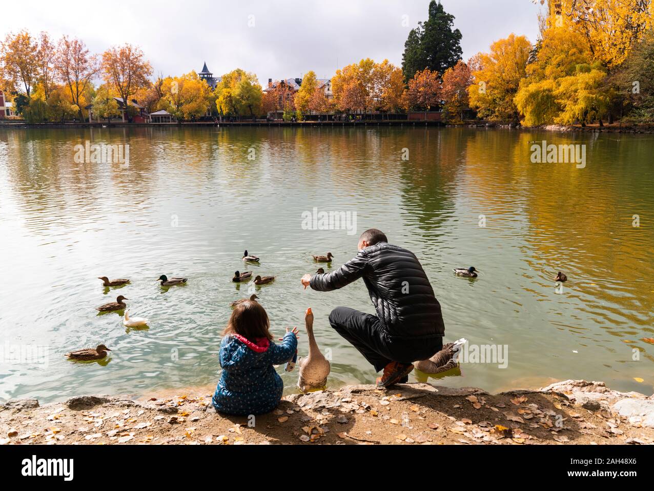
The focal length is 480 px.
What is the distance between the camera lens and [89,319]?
31.1ft

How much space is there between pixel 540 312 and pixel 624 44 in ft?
200

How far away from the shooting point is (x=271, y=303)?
10.0 meters

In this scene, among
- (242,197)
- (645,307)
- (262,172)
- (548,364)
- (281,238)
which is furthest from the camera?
(262,172)

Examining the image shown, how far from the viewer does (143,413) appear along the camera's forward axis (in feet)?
17.5

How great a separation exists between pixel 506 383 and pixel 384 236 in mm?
3308

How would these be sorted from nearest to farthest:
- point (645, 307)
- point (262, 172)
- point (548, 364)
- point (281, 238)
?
point (548, 364), point (645, 307), point (281, 238), point (262, 172)

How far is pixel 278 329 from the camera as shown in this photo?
8840 mm

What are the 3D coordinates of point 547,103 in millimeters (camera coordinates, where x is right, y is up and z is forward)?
(27428, 17590, 59286)

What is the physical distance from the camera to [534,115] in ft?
197

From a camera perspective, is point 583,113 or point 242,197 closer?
point 242,197

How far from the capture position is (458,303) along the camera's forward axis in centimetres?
993

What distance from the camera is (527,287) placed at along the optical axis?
10.7m

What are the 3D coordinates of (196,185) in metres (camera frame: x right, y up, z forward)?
(-6.65, 3.02, 24.29)

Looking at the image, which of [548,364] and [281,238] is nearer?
[548,364]

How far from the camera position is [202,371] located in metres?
7.51

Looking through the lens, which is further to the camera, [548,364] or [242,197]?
[242,197]

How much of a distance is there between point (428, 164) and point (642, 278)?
72.5ft

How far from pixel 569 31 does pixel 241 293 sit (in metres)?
65.1

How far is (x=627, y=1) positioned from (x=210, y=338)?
2614 inches

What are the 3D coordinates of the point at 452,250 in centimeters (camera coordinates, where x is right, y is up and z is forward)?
(354, -14, 1342)

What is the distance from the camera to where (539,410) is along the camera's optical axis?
5244mm

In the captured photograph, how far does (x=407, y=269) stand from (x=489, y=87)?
79.9m
